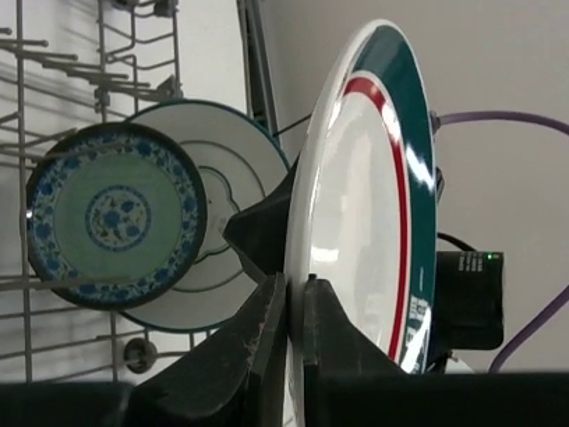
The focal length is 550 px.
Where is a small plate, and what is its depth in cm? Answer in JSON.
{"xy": [116, 215], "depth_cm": 44.0}
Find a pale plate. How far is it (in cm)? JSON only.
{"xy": [237, 179], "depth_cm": 47.4}
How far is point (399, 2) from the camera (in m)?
0.984
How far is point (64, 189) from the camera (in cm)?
44.2
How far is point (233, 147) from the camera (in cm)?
47.2
